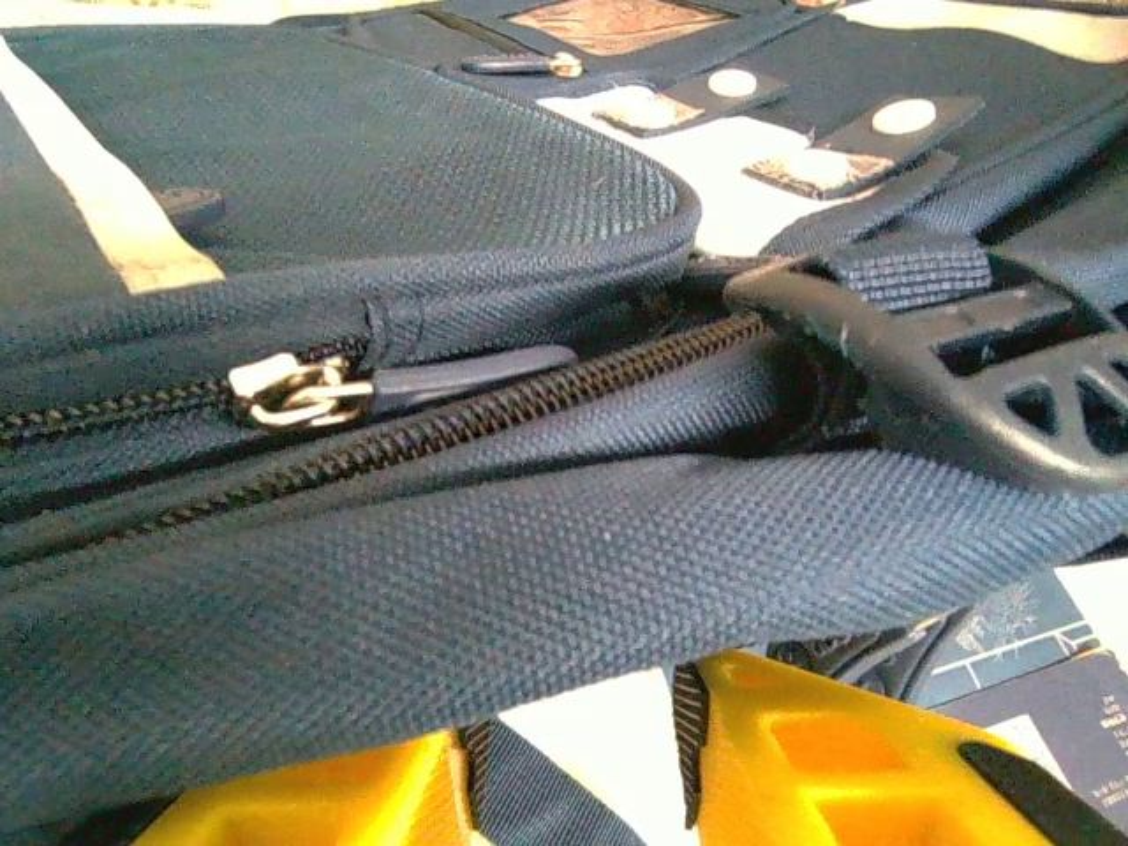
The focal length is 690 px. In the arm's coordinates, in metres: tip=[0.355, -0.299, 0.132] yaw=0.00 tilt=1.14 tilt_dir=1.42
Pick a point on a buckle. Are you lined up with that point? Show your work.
Buckle: at (1000, 383)
Spot straight below the gripper: (583, 675)
Gap right in the picture ≈ 0.029 m
Gap up in the picture ≈ 0.016 m
Picture right, in the arm's axes = (cos(yaw), sin(yaw)) = (cos(0.00), sin(0.00)) = (1.000, 0.000)
Picture up, in the arm's axes = (-sin(yaw), cos(yaw)) = (0.000, 1.000)
Move = gap right × picture right + gap up × picture up = 0.029 × (1.000, 0.000) + 0.016 × (0.000, 1.000) = (0.029, 0.016) m
New position = tip + move = (0.355, -0.299) + (0.029, 0.016) = (0.384, -0.283) m
Distance to move = √(0.029² + 0.016²) = 0.033 m
Lined up (within 0.02 m)? 0.033 ≥ 0.02, so no
